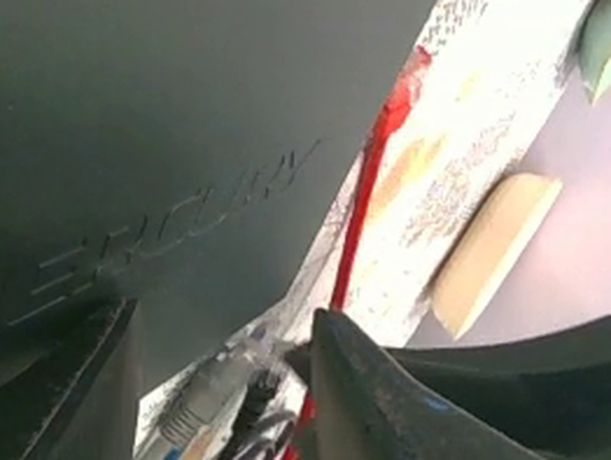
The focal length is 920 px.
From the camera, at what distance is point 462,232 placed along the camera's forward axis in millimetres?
681

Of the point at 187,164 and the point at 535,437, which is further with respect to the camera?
the point at 535,437

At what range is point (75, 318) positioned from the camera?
13.9 centimetres

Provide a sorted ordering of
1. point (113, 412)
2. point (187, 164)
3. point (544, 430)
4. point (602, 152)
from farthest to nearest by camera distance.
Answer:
point (602, 152)
point (544, 430)
point (187, 164)
point (113, 412)

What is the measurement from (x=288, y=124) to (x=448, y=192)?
0.36 metres

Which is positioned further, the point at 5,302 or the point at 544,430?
the point at 544,430

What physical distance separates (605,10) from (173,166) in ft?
1.69

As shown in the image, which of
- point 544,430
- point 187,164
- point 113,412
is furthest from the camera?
point 544,430

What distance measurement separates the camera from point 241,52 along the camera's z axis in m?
0.14

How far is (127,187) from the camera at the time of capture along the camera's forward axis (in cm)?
12.9

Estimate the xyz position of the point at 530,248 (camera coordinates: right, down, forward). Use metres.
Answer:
(0.188, 0.016, 0.788)

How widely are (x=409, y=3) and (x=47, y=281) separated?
10.0 centimetres

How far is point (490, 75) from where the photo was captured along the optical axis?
43.8 cm

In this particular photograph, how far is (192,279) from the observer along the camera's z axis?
0.17 meters

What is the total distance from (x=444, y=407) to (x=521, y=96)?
0.48 m

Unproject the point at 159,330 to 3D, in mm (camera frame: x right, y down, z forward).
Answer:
(-28, 19, 173)

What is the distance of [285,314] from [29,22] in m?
0.26

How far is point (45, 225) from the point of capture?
0.12 m

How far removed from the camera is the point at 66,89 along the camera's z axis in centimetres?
10.2

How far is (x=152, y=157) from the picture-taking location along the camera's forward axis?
0.13m

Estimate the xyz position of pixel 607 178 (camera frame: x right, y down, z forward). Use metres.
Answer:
(0.240, -0.041, 0.753)

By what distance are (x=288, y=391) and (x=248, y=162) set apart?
0.26 meters
